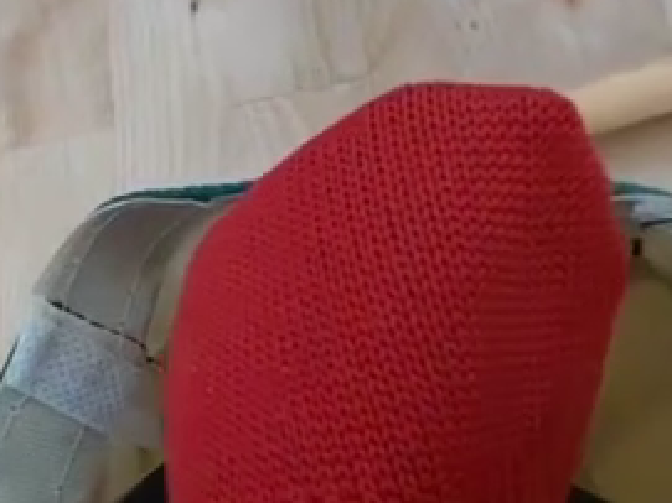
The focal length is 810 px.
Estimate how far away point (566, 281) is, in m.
0.071
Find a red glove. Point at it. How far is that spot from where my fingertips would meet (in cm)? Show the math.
Where the fingertips would meet: at (324, 453), depth ≈ 11.0 cm
Red glove: at (380, 382), depth ≈ 6.6 cm
Ahead = object depth - fingertip depth = 6.6 - 11.0 = -4.4 cm
Right of the fingertips ≈ 0.1 cm
Down from the fingertips ≈ -1.3 cm
Total distance = √(ahead² + right² + down²) = √((-4.4)² + 0.1² + (-1.3)²) = 4.6 cm
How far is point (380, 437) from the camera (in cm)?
6.5
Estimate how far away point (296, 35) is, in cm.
28.3
